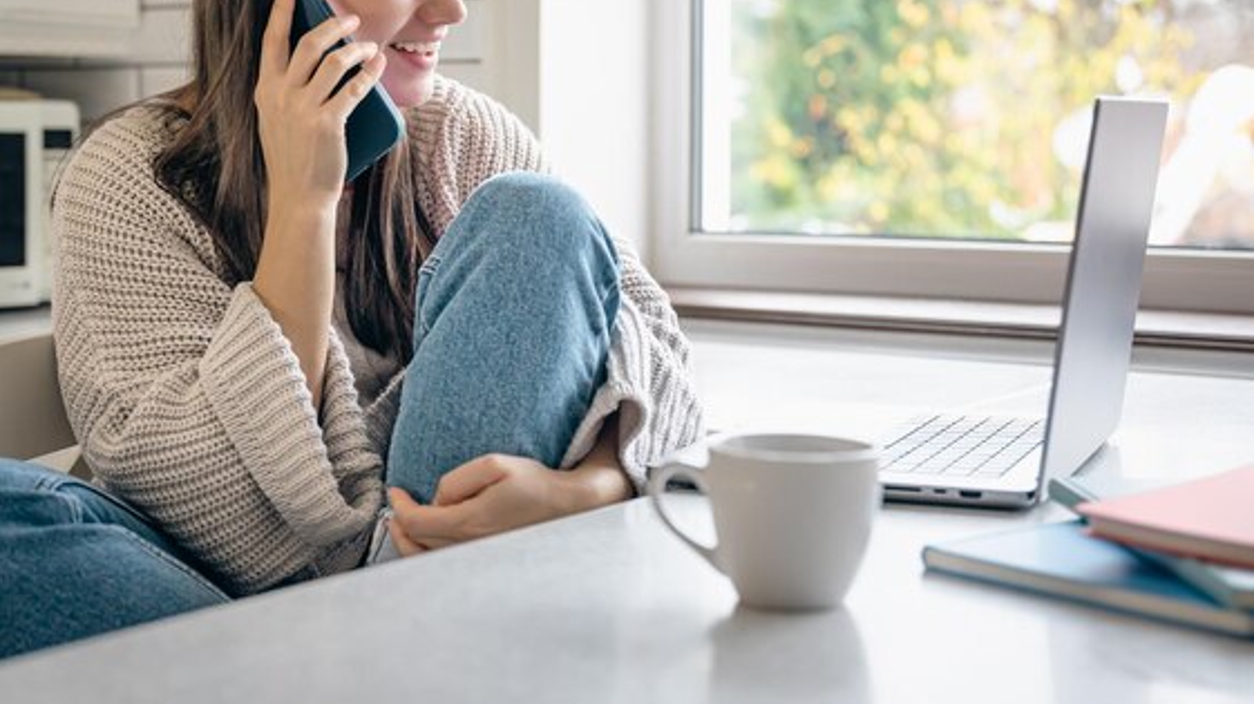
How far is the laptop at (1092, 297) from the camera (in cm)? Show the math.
Opposite edges: (1165, 101), (911, 501)
Physical size ≈ 29.7 cm
Size in pixels = √((1165 - 911)² + (501 - 101)²) = 474 px
Focal length ≈ 1720 px
Depth = focal length × physical size / size in pixels = 1720 × 29.7 / 474 = 107.8 cm
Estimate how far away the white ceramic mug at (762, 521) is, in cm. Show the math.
Opposite edges: (648, 495), (881, 495)
Physical size ≈ 10.1 cm
Size in pixels = 881 - 648 = 233 px
Depth = focal length × physical size / size in pixels = 1720 × 10.1 / 233 = 74.6 cm
